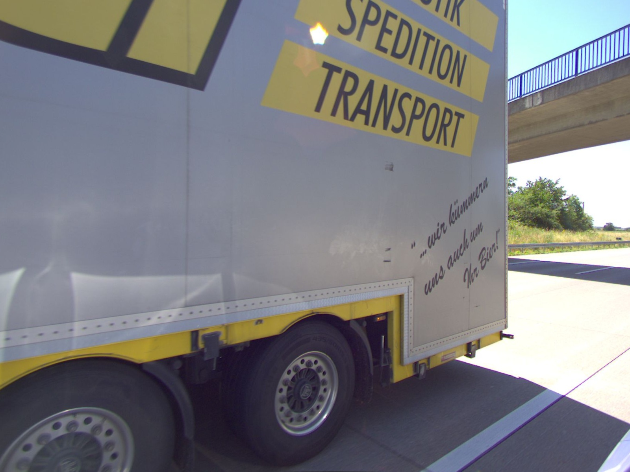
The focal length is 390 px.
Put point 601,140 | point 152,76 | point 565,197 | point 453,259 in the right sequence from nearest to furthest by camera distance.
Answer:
1. point 152,76
2. point 453,259
3. point 601,140
4. point 565,197

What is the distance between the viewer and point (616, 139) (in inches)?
628

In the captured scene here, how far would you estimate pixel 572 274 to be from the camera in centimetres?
1328

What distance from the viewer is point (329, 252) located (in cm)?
250

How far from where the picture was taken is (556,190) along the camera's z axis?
179 feet

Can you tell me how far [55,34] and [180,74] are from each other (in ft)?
1.64

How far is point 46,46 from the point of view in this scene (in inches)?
62.0

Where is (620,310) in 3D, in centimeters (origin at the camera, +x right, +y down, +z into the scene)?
(583, 136, 721)

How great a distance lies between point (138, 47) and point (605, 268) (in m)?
18.8

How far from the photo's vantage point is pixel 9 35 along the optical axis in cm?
153

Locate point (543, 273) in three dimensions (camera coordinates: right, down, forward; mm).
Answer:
(8081, 1285, 13468)

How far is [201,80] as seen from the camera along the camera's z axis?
2.00 meters

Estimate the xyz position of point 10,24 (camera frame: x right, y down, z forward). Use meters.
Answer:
(-1.16, -0.78, 1.54)

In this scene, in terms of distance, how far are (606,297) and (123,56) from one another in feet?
33.5

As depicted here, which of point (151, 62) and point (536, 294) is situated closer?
point (151, 62)

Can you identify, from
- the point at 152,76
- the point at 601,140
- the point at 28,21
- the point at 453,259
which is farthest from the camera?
the point at 601,140

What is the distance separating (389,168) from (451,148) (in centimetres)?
87

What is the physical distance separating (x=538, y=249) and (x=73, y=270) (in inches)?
1279

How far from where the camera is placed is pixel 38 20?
1.57 m

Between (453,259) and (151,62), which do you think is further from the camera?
(453,259)

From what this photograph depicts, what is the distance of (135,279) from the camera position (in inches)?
70.3

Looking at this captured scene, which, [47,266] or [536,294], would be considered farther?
[536,294]

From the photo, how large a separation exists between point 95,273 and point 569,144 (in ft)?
66.6
